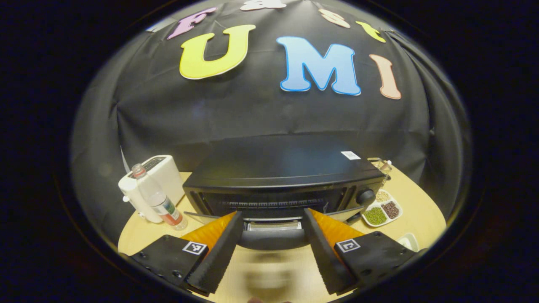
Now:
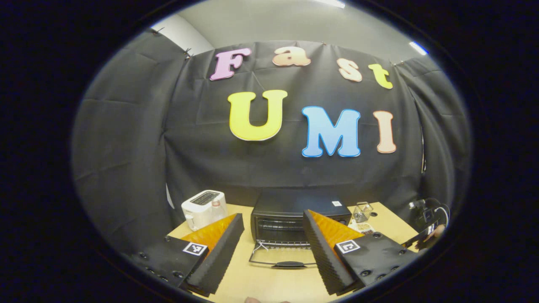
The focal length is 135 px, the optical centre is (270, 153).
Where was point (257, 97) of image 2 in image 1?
[216, 35]
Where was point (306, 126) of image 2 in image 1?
[283, 55]
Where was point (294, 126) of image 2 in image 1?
[267, 57]
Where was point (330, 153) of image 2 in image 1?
[321, 87]
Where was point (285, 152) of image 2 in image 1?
[256, 89]
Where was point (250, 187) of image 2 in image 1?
[212, 145]
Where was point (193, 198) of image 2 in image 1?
[134, 171]
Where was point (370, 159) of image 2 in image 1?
[373, 102]
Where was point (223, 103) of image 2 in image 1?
[176, 51]
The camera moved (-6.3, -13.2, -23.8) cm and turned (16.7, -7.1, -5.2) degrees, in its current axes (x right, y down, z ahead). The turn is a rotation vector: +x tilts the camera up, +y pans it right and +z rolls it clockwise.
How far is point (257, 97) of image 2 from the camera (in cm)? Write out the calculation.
In image 1: (216, 35)
Lens distortion: too large to triangulate
Estimated depth ≈ 76.3 cm
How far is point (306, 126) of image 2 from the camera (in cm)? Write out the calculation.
In image 1: (283, 55)
Lens distortion: too large to triangulate
Estimated depth ≈ 73.2 cm
